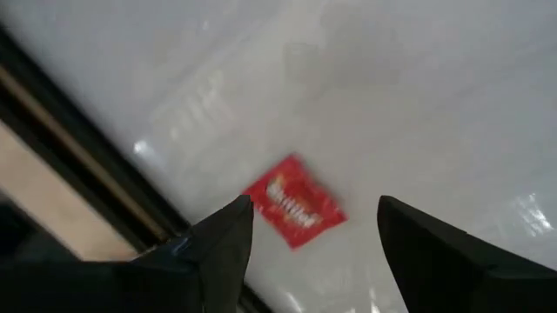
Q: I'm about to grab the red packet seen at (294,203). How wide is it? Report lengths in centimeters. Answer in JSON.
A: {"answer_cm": 8}
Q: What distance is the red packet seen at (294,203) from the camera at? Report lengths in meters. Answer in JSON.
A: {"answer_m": 0.28}
